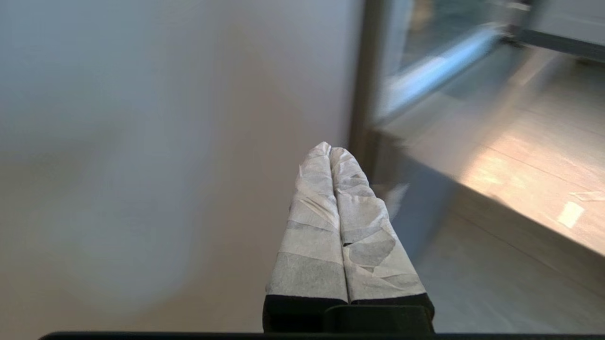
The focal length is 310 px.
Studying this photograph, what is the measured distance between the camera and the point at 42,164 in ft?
0.721

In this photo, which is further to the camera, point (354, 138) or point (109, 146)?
point (354, 138)

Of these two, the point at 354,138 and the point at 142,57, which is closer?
the point at 142,57

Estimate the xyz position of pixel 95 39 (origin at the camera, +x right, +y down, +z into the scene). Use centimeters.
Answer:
(-13.6, -8.8, 20.2)

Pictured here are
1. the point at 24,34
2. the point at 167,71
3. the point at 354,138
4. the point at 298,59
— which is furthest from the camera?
the point at 354,138

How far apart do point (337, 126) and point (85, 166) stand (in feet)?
0.995

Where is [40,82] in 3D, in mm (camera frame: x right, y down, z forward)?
(-165, -58, 194)

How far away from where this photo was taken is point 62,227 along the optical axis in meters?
0.256

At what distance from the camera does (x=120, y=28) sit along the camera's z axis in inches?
8.21

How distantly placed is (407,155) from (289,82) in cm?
25.5

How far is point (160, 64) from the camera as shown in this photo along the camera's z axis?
239mm

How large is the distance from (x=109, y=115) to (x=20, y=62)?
0.059 metres

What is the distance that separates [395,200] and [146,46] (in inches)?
18.93

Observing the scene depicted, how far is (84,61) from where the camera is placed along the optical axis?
20.4cm

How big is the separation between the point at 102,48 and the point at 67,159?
88mm

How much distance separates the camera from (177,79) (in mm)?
254

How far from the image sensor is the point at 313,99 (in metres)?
0.381

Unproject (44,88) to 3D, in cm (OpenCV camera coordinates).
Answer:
(-16.5, -5.5, 19.7)

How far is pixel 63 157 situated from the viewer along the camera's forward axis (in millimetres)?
226

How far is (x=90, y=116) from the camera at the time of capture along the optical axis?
0.736 ft

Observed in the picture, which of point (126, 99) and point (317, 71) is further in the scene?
point (317, 71)

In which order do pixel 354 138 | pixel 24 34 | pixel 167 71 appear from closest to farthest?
pixel 24 34 → pixel 167 71 → pixel 354 138

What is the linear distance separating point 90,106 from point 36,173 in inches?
2.44
